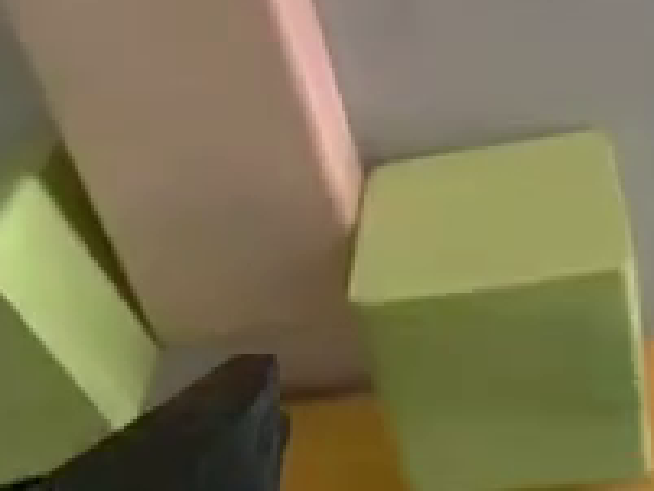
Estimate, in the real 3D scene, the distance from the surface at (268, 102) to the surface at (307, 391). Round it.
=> 4 cm
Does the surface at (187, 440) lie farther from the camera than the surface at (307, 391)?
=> no
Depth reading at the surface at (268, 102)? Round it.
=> 12 cm
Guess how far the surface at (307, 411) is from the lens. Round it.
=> 14 cm
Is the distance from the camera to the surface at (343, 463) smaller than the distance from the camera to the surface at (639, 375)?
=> no
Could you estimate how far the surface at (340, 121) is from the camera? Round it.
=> 13 cm
